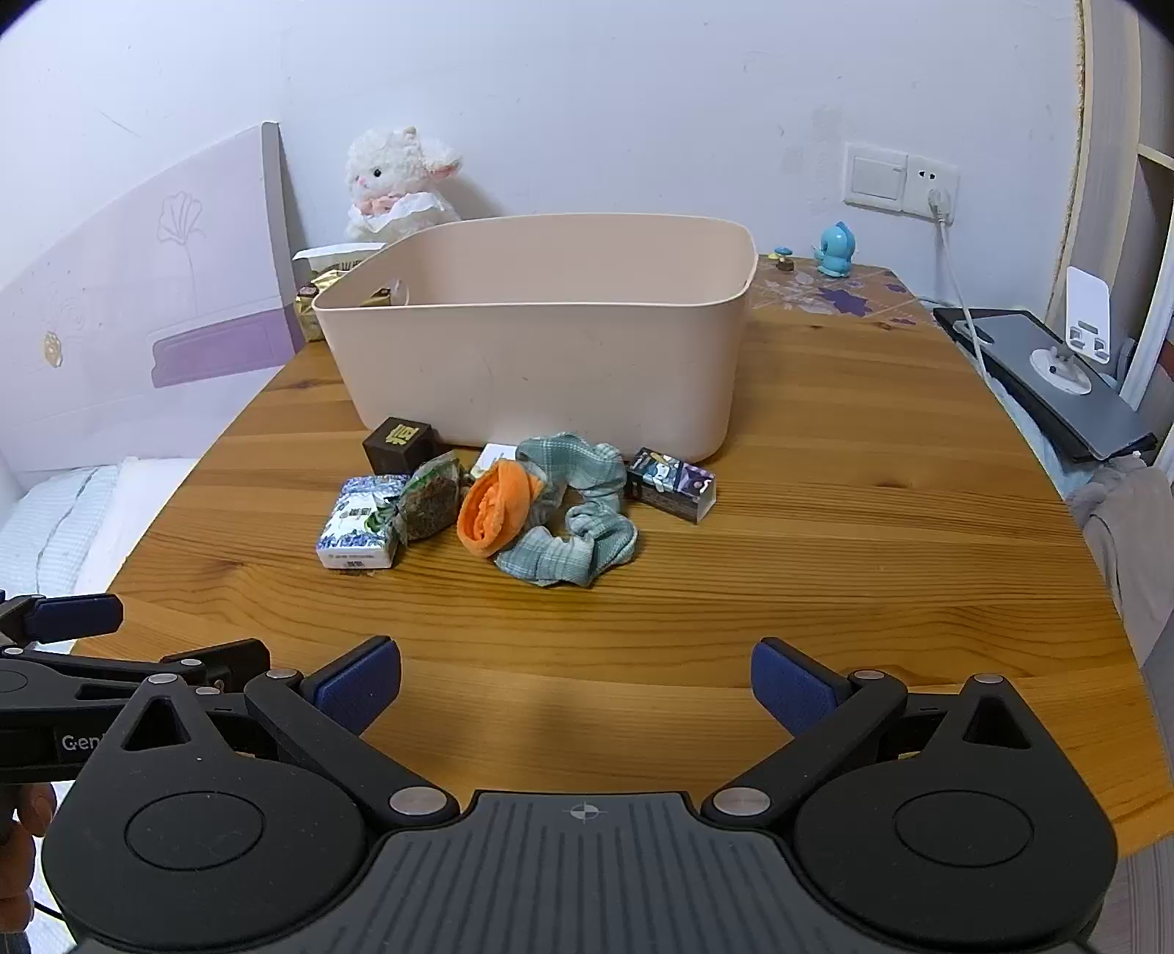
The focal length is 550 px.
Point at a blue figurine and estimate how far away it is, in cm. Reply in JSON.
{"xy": [837, 243], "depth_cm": 55.3}
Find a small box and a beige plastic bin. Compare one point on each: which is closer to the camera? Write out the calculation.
Small box: at (679, 488), depth ≈ 30.1 cm
Beige plastic bin: at (593, 326), depth ≈ 27.0 cm
Depths: 27.0 < 30.1
Closer to the camera: beige plastic bin
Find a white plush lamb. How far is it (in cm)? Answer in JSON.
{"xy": [393, 166], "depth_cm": 52.5}
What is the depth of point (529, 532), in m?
0.28
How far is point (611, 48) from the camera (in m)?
0.48
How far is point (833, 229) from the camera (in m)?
0.55
